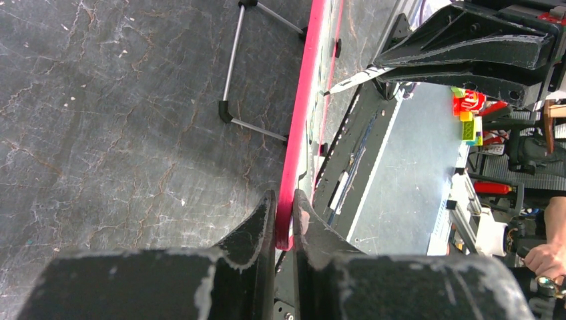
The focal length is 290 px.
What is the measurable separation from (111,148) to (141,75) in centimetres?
7.3

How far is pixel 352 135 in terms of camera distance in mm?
499

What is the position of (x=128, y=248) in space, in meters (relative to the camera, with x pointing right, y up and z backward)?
(-0.146, -0.080, -0.263)

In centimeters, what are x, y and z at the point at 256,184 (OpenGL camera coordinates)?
(-3.8, -2.9, -36.1)

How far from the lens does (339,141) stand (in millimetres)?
476

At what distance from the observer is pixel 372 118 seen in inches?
21.25

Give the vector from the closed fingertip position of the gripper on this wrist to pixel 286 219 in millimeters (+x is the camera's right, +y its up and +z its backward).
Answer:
(2, -2, 46)

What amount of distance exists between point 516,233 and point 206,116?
108.8 cm

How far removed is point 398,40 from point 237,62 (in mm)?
403

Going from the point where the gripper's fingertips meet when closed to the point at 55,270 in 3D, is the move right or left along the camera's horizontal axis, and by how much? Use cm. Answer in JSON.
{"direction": "left", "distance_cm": 2.6}

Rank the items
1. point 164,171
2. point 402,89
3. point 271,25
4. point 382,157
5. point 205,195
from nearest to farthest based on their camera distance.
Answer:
point 164,171
point 205,195
point 271,25
point 382,157
point 402,89

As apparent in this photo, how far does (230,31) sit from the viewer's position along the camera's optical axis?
1.085 feet

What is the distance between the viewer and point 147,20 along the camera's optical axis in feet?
0.89

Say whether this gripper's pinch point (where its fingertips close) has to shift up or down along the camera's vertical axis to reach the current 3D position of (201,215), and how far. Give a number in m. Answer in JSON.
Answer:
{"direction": "down", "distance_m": 0.041}

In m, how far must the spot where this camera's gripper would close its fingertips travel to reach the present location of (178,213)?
0.18

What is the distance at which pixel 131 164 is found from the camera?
26.3 cm

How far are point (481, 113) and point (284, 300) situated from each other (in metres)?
1.15

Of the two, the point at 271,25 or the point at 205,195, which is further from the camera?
the point at 271,25

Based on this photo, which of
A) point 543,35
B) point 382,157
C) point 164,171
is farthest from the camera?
point 382,157

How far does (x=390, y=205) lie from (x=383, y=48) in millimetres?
316

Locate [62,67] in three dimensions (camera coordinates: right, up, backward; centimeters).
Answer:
(-18.0, 7.5, -22.8)

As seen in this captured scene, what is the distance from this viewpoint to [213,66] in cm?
31.7

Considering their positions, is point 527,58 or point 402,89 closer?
point 527,58

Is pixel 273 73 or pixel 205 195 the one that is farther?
pixel 273 73

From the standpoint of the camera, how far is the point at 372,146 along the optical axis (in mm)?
541

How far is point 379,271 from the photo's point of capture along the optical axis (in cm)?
3.3

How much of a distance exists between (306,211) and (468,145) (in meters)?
1.03
